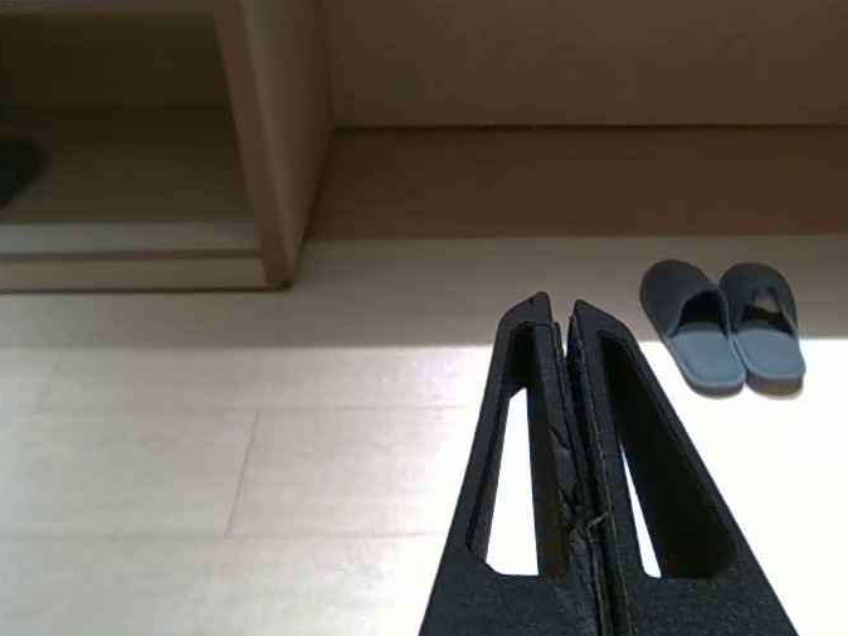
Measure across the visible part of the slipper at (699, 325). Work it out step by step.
True size: about 9.8 cm
Edge pixels: (666, 345), (726, 310)
Apparent size = sqrt((726 - 666)^2 + (345 - 310)^2) = 69 px
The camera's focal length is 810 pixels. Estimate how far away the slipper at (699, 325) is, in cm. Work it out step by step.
Depth = focal length * true size / apparent size = 810 * 9.8 / 69 = 115.0 cm
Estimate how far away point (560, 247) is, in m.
1.316
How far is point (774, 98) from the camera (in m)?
1.603
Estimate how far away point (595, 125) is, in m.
1.627
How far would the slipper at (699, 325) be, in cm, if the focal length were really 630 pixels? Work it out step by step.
Depth = focal length * true size / apparent size = 630 * 9.8 / 69 = 89.5 cm
